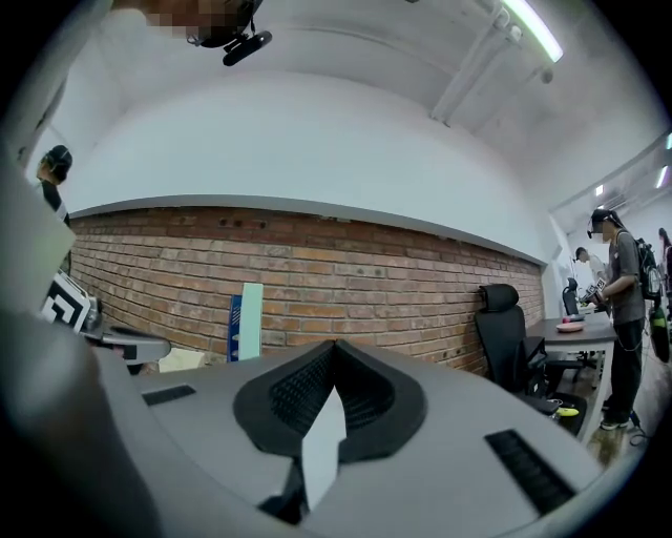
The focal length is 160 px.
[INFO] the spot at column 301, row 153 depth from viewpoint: 619 mm
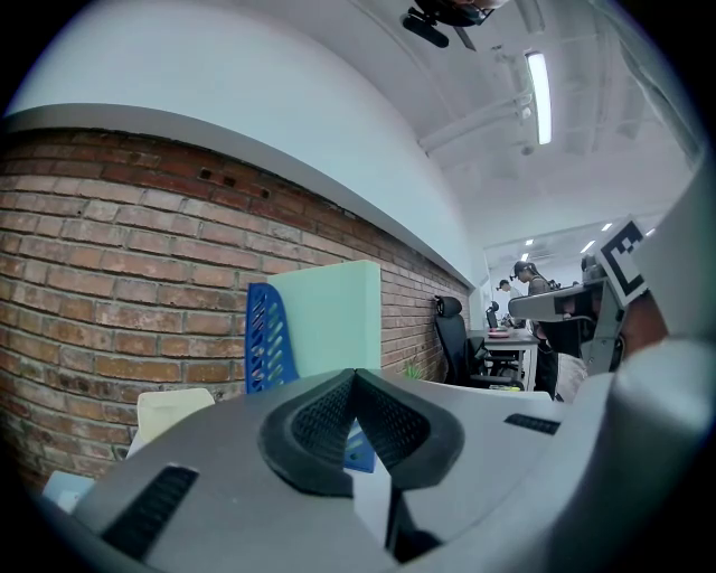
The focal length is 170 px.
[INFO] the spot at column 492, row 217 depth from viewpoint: 2351 mm
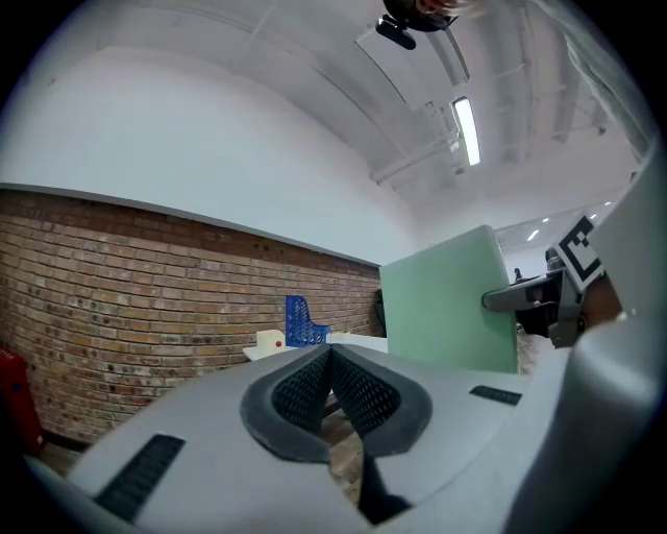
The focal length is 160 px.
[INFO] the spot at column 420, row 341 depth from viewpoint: 234 mm
